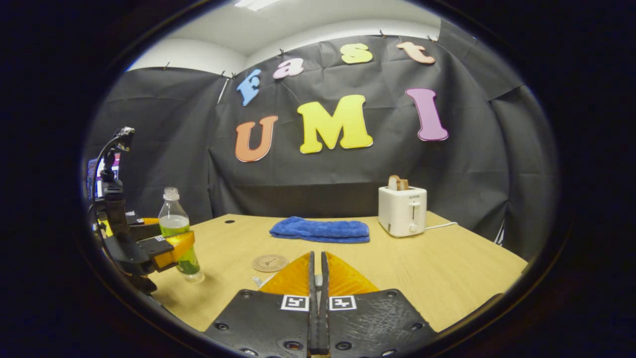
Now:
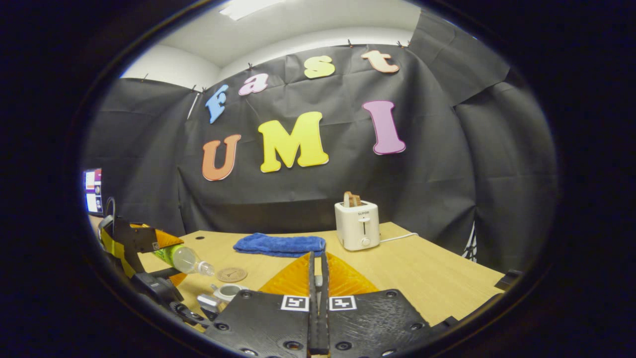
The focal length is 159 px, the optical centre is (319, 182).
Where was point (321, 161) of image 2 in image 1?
[365, 144]
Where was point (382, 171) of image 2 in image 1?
[426, 157]
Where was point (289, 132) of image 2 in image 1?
[331, 114]
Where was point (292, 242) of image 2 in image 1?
[335, 226]
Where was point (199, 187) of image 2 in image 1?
[231, 169]
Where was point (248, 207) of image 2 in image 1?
[285, 189]
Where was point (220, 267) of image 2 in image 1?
[256, 254]
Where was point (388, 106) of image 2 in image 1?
[430, 94]
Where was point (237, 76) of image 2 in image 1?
[268, 61]
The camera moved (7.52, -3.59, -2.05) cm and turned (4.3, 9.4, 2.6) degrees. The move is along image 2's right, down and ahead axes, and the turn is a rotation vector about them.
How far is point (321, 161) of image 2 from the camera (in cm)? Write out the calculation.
Same point in image 1: (365, 144)
Lens distortion: too large to triangulate
Depth ≈ 72.1 cm
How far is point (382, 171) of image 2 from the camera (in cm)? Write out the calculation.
Same point in image 1: (426, 157)
Lens distortion: too large to triangulate
Depth ≈ 66.0 cm
